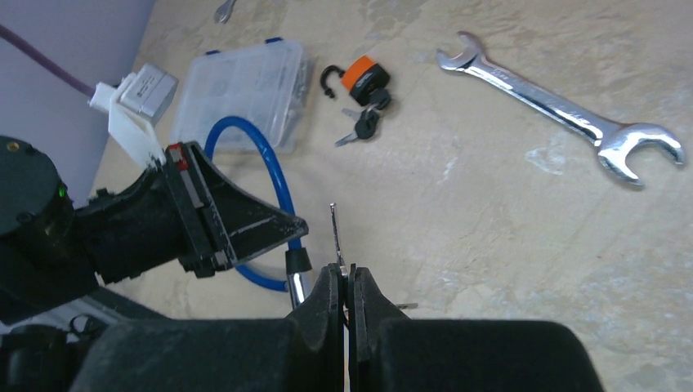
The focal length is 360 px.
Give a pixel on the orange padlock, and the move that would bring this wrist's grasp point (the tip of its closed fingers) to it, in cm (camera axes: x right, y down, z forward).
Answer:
(364, 77), offset (1.5, -15.7, 23.0)

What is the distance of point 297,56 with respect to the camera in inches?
16.52

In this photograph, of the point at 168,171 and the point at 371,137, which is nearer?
the point at 168,171

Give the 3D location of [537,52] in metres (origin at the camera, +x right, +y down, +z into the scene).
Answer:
(0.168, -0.135, 0.321)

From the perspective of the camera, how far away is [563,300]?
267 millimetres

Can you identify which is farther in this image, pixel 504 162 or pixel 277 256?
pixel 277 256

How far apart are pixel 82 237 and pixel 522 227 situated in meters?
0.32

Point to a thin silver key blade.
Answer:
(335, 229)

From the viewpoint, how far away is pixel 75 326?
56.3 centimetres

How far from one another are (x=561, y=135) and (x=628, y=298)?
134 mm

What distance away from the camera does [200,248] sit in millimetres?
243

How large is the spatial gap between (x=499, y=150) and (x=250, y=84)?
0.31 m

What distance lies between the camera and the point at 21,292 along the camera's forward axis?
7.58 inches

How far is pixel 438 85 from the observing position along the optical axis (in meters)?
0.36

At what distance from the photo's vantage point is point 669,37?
27.4 centimetres

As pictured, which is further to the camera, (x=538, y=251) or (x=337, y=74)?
(x=337, y=74)

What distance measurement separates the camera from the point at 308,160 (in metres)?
0.42

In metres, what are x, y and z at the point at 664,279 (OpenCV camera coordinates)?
(0.215, 0.054, 0.242)

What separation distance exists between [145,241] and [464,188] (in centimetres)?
25.9
